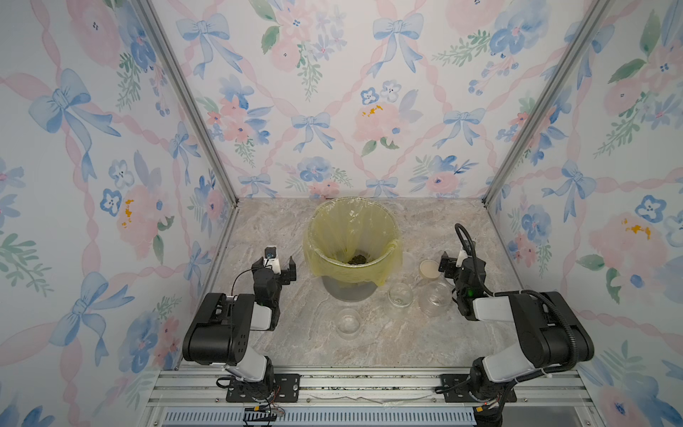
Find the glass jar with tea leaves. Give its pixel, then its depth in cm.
(400, 295), 93.3 cm
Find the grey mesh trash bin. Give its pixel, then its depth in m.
(349, 291), 0.951 m
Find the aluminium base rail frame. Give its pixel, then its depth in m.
(294, 399), 0.740 m
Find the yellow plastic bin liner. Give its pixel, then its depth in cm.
(363, 233), 89.6 cm
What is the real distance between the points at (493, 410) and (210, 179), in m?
1.236
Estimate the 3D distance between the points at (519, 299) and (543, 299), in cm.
6.7
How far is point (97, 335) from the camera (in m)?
0.578
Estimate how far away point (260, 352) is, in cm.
82.7
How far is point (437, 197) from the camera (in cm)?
127.5
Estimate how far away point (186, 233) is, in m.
0.911
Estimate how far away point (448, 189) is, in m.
1.237
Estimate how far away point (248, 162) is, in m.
1.118
